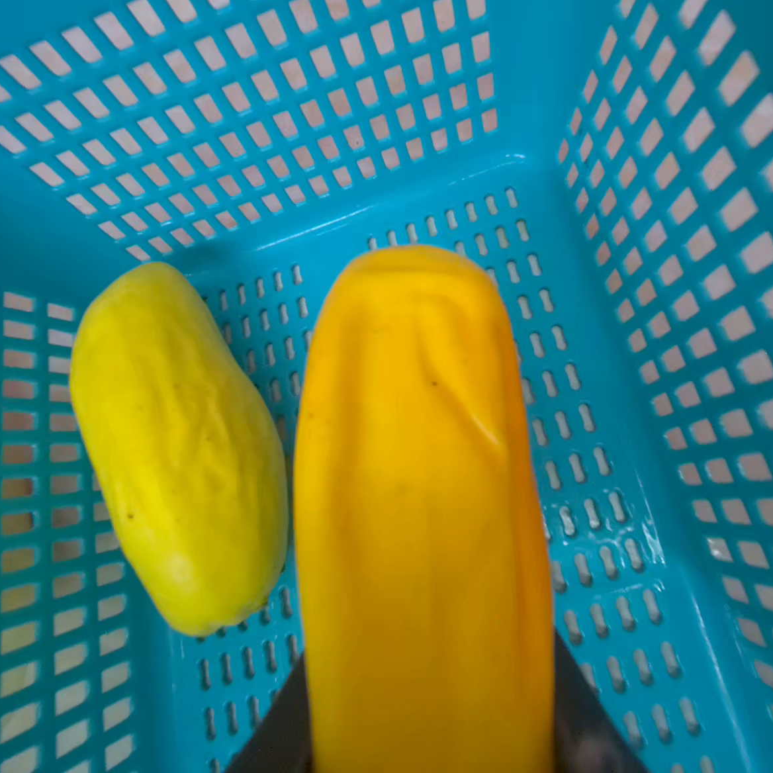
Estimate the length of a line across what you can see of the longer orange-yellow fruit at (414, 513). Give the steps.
Real size ≈ 3.3 cm
Opposite edges: (294, 523), (539, 504)
Size in pixels = √((539 - 294)² + (523 - 504)²) = 246 px
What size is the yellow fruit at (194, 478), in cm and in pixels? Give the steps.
Real size ≈ 11.5 cm
Opposite edges: (117, 280), (248, 615)
Size in pixels = √((248 - 117)² + (615 - 280)²) = 360 px
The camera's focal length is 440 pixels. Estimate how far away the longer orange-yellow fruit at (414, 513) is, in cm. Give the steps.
Distance = focal length · real size / size in pixels = 440 · 3.3 / 246 = 5.9 cm
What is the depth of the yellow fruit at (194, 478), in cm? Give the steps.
Distance = focal length · real size / size in pixels = 440 · 11.5 / 360 = 14.1 cm
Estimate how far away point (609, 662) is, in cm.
14.8
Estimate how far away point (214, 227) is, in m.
0.189
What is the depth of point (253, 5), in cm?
12.9
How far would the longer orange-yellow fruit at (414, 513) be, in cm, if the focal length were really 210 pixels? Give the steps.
Distance = focal length · real size / size in pixels = 210 · 3.3 / 246 = 2.8 cm
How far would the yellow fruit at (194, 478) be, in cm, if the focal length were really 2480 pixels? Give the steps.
Distance = focal length · real size / size in pixels = 2480 · 11.5 / 360 = 79.2 cm
